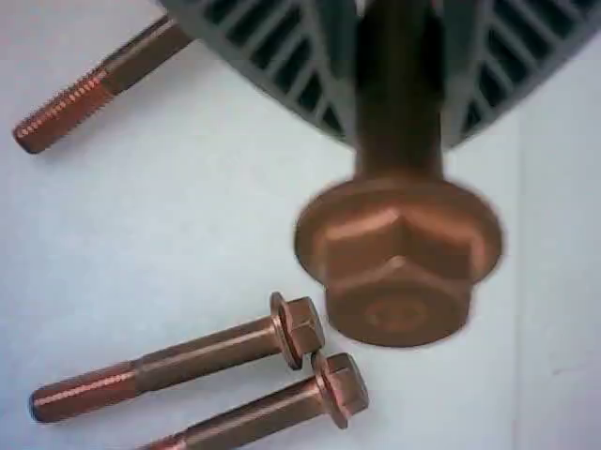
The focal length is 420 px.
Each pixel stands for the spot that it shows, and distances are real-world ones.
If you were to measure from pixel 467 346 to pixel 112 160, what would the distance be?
0.836ft

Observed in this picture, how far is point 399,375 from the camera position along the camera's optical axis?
0.266 metres

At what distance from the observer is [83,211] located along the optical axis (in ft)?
0.913

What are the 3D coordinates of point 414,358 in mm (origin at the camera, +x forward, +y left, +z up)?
(266, -71, -84)

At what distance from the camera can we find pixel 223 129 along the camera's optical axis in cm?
27.0

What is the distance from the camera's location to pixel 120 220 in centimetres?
27.6

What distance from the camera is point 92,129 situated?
27.6cm

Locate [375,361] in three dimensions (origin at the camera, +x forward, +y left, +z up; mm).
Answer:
(266, -47, -86)

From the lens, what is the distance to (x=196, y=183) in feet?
0.894

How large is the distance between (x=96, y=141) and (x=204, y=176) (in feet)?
0.244

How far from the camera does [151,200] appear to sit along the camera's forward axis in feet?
0.900

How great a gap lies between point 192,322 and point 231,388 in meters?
0.048

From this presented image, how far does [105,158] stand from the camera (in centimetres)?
27.6

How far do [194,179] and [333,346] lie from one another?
0.139m

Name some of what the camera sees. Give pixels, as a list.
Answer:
- copper bolt (398, 262)
